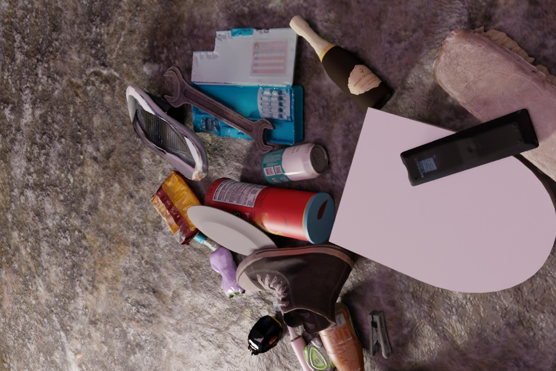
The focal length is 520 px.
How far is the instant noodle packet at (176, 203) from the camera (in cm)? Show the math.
Edges: (162, 182), (197, 234)
Actual size across the line of sight ~ 12.4 cm
Size in the image = sqrt((197 - 162)**2 + (234 - 182)**2) = 63 px
Depth = focal length * actual size / size in the image = 520 * 12.4 / 63 = 102.3 cm
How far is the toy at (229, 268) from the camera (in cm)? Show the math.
Edges: (217, 248), (237, 294)
Actual size across the line of sight ~ 9.7 cm
Size in the image = sqrt((237 - 217)**2 + (294 - 248)**2) = 50 px
Depth = focal length * actual size / size in the image = 520 * 9.7 / 50 = 100.9 cm
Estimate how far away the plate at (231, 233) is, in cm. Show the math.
Edges: (190, 206), (273, 247)
Actual size across the line of sight ~ 16.1 cm
Size in the image = sqrt((273 - 190)**2 + (247 - 206)**2) = 93 px
Depth = focal length * actual size / size in the image = 520 * 16.1 / 93 = 90.0 cm
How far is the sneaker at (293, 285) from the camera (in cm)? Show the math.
Edges: (236, 271), (351, 271)
Actual size across the line of sight ~ 18.9 cm
Size in the image = 351 - 236 = 115 px
Depth = focal length * actual size / size in the image = 520 * 18.9 / 115 = 85.5 cm
